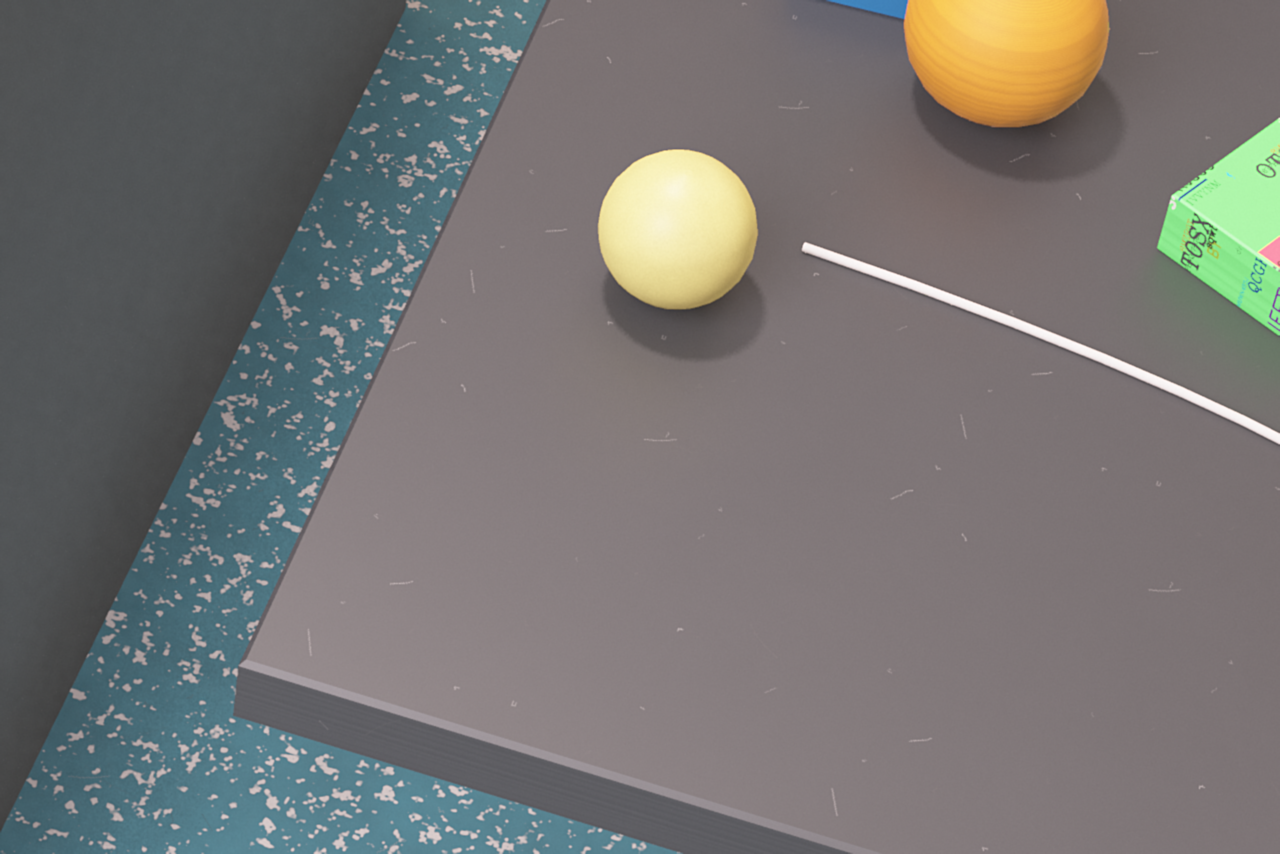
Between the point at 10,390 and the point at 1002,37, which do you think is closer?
the point at 1002,37

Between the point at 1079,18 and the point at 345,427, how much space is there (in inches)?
37.06

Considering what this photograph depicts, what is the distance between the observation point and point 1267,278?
1.883m

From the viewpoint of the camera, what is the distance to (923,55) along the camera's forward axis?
6.307 ft

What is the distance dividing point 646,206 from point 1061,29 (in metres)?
0.184

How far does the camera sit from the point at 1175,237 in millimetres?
1907

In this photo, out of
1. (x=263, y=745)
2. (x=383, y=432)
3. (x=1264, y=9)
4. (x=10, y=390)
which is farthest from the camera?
(x=263, y=745)

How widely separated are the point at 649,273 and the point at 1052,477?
6.28 inches

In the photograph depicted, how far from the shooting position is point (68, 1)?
2.201 metres

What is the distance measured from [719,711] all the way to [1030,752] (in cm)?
10.6

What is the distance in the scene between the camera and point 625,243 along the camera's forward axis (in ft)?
6.011

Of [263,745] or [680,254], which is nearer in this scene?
[680,254]

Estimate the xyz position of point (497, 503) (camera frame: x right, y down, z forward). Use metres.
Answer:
(-0.049, 0.026, 1.790)

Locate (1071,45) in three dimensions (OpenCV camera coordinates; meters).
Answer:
(0.159, -0.140, 1.909)

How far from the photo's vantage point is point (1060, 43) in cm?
190.6

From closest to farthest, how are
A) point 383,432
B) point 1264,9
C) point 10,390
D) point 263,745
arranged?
point 383,432 < point 1264,9 < point 10,390 < point 263,745

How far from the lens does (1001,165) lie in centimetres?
193.8

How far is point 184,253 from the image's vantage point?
2596 mm

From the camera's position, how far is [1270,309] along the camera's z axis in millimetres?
1890

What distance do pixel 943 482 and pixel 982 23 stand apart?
0.186 metres

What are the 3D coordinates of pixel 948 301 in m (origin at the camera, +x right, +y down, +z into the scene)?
(0.112, -0.046, 1.883)

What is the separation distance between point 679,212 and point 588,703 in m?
0.193
